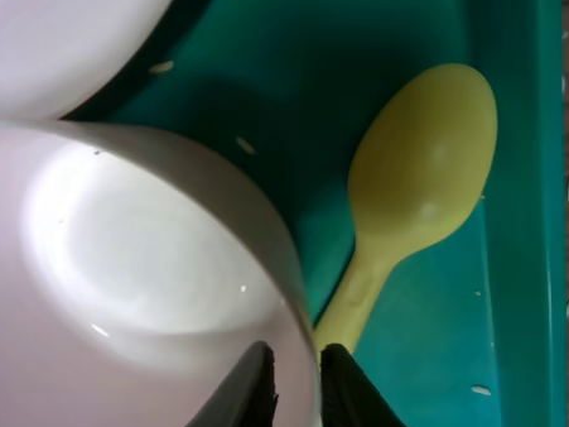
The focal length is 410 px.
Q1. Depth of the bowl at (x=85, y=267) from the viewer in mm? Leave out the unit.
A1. 133

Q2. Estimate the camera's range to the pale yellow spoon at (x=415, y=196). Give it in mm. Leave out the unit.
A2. 106

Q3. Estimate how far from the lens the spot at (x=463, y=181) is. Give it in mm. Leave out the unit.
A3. 101

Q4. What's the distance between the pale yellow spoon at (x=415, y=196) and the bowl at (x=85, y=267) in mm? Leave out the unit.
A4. 105

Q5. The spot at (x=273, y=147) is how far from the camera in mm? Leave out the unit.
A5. 115

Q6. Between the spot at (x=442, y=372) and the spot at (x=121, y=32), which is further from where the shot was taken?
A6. spot at (x=442, y=372)

